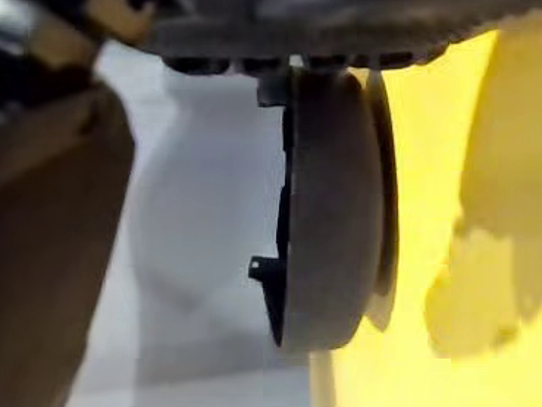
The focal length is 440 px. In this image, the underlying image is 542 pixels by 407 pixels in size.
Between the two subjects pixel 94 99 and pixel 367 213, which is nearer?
pixel 94 99

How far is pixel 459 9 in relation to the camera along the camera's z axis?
0.058 meters

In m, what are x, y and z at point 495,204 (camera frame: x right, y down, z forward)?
(0.060, 0.000, 0.118)

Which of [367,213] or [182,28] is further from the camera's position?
[367,213]

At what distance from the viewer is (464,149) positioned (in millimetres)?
128

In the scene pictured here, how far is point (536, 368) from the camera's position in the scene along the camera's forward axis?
0.360 ft

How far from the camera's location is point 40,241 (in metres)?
0.051

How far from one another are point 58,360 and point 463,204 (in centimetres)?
11.2

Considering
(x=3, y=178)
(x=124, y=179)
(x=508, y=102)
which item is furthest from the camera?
(x=508, y=102)

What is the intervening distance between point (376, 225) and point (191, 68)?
0.116 m

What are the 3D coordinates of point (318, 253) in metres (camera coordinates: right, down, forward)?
(0.019, 0.020, 0.180)

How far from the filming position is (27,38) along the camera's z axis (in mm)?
47

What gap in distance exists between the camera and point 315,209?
0.580 ft

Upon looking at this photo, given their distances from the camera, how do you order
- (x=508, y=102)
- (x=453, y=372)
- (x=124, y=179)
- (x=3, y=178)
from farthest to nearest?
(x=453, y=372) → (x=508, y=102) → (x=124, y=179) → (x=3, y=178)

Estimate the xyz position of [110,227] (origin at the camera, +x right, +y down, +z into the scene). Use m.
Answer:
(-0.024, 0.003, 0.067)

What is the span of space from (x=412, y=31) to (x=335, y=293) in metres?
0.136

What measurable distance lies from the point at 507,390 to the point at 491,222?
43mm

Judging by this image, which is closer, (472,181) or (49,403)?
(49,403)

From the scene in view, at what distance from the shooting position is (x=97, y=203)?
0.060 metres

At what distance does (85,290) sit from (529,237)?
0.098 meters

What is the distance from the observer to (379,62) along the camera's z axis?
8.5cm

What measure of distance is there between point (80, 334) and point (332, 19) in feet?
0.197

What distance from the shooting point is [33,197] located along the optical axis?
1.90 inches
